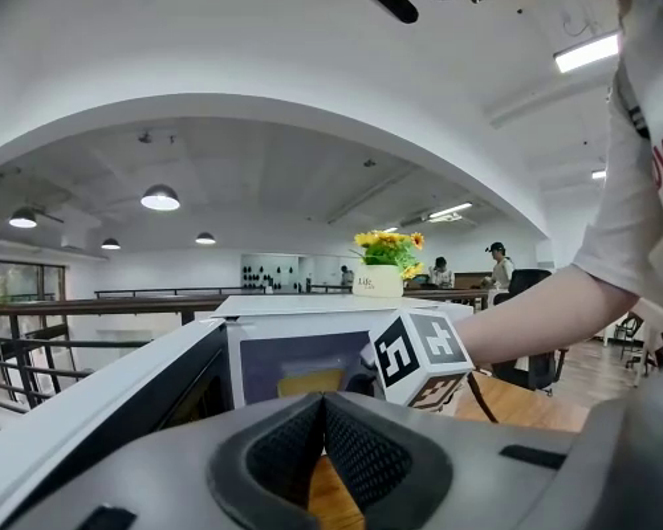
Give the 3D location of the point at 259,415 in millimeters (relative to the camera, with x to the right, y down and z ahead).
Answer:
(-31, 64, 68)

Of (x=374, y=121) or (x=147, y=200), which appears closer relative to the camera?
(x=374, y=121)

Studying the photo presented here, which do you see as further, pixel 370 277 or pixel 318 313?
pixel 370 277

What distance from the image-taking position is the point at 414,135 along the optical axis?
136.3cm

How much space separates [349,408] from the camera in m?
0.079

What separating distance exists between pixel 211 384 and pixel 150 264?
5.736m

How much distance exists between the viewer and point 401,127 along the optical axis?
4.307 feet

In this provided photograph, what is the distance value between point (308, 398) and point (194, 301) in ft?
3.101

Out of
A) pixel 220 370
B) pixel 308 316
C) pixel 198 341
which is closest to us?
pixel 198 341

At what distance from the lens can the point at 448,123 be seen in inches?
65.38

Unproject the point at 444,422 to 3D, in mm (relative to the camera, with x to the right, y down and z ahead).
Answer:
(46, 61, 59)

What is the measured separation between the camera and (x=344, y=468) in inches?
2.65

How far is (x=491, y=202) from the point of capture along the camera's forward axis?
6.839ft

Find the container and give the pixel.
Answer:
(308, 380)

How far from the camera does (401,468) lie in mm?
43

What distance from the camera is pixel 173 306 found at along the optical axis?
29.40 inches

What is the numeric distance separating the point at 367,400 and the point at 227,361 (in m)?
0.164

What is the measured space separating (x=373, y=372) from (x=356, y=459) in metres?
0.154
